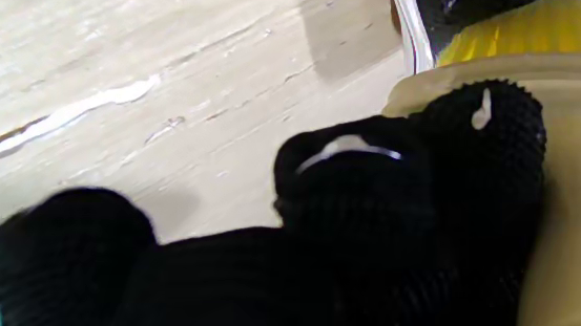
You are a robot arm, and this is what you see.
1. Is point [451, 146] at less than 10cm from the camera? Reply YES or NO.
YES
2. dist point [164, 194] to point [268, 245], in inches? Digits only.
9.0
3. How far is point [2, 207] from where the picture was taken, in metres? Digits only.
0.211
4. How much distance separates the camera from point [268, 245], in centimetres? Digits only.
6.2
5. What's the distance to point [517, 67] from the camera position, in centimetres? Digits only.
9.8
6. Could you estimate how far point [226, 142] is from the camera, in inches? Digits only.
10.8
